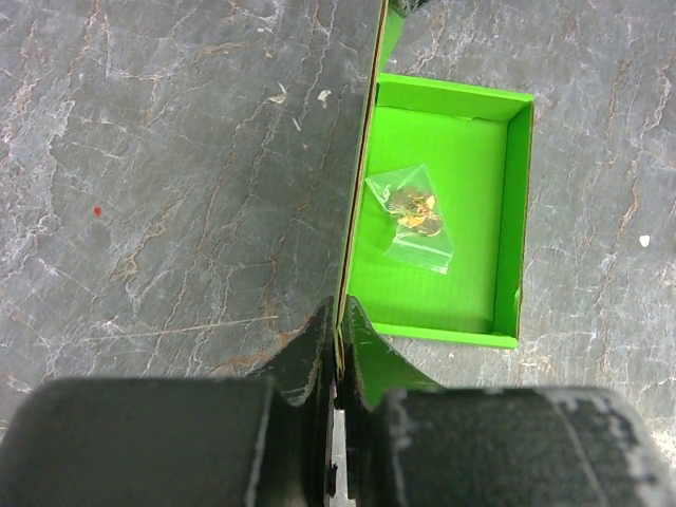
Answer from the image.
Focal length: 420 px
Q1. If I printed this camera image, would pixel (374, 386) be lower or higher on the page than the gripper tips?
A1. lower

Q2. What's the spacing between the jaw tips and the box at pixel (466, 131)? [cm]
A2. 13.7 cm

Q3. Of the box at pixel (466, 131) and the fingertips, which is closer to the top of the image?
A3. the box at pixel (466, 131)

